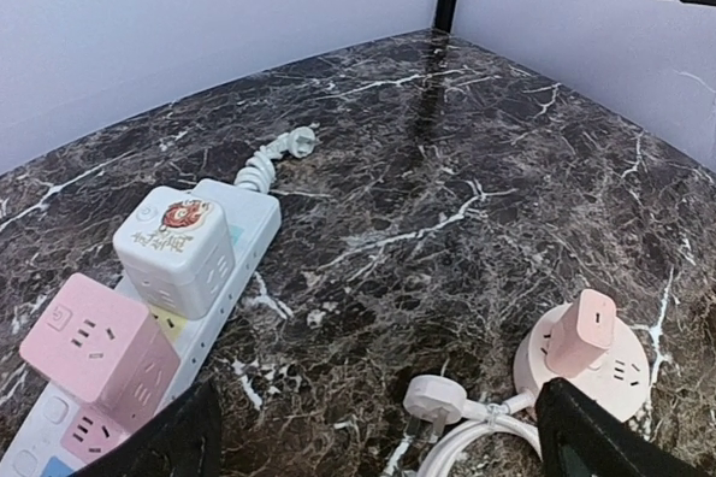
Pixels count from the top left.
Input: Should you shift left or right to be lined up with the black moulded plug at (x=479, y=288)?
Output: Not found.
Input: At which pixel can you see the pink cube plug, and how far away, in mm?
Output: (x=95, y=361), 150 millimetres
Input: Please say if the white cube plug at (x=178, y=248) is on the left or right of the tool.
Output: left
